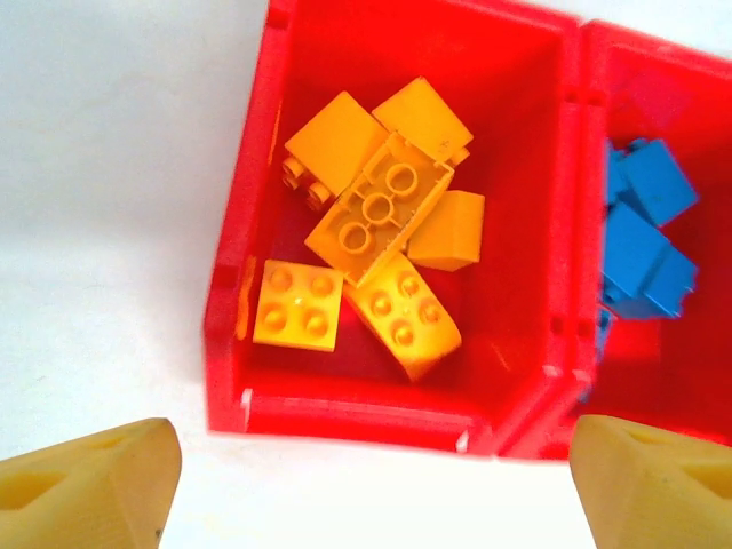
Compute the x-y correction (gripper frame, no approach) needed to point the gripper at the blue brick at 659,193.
Right: 14.6 cm / up: 1.1 cm.
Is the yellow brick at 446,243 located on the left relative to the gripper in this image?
No.
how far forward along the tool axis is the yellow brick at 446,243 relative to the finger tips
12.0 cm.
